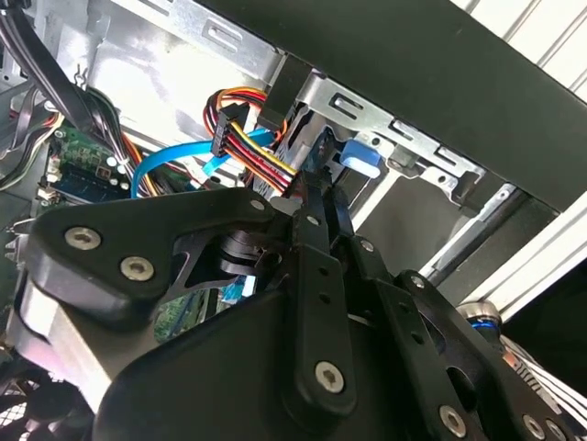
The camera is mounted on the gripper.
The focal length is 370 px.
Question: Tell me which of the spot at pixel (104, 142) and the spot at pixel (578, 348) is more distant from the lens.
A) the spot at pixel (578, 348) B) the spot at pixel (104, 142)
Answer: A) the spot at pixel (578, 348)

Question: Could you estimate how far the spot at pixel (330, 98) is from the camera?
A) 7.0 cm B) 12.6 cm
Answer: B) 12.6 cm

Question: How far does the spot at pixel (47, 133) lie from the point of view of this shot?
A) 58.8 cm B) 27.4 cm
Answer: B) 27.4 cm

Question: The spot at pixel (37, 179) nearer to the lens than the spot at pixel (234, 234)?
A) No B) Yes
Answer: A) No

